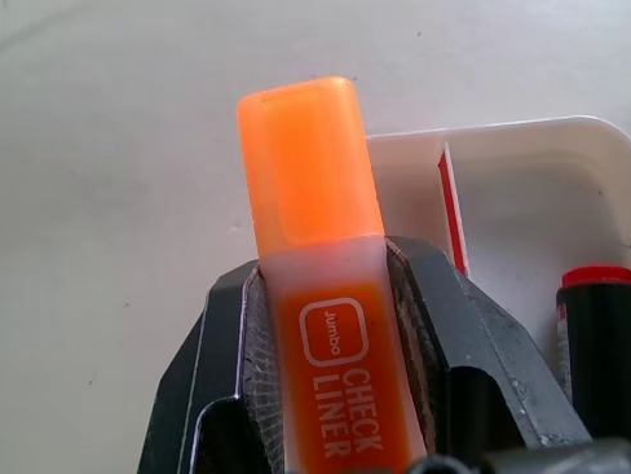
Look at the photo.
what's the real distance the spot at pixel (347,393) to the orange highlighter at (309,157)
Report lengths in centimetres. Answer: 4
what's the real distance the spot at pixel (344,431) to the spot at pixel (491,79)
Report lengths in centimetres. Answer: 13
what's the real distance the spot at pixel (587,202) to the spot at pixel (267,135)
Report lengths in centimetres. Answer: 10
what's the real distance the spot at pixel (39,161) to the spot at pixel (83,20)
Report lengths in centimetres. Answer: 7
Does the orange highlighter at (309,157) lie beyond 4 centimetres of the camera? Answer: Yes.
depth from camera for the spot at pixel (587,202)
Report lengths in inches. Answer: 6
